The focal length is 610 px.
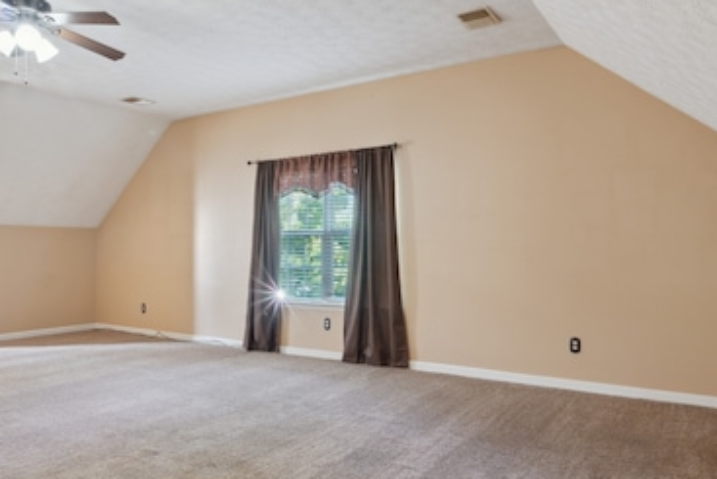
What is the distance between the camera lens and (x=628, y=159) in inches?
196

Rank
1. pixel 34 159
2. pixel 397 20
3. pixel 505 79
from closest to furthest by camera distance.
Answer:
pixel 397 20, pixel 505 79, pixel 34 159

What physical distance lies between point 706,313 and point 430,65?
293 cm

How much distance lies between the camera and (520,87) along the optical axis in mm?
5364

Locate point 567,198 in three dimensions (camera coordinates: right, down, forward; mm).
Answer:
(1663, -328, 5199)

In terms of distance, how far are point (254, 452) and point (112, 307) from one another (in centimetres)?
542

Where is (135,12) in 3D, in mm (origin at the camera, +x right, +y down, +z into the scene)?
(-1541, -1561, 4061)

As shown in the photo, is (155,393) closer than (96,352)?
Yes

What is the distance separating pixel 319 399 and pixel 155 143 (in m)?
4.51

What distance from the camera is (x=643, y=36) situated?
3448 millimetres

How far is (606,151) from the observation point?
199 inches

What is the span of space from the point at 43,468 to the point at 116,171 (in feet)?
17.1

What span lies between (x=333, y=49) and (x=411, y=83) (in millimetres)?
1093

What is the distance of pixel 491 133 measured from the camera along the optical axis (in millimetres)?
5494

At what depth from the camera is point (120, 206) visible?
7.97 m

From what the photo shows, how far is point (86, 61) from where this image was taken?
5100 mm

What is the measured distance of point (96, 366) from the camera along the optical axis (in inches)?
220

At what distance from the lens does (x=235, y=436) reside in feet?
12.0

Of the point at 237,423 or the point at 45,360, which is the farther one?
the point at 45,360

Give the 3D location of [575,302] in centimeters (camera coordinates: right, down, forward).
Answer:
(172, 51, 516)

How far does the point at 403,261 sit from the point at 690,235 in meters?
2.28

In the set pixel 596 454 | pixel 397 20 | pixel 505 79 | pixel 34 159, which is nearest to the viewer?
pixel 596 454

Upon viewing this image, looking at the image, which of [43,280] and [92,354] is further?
[43,280]
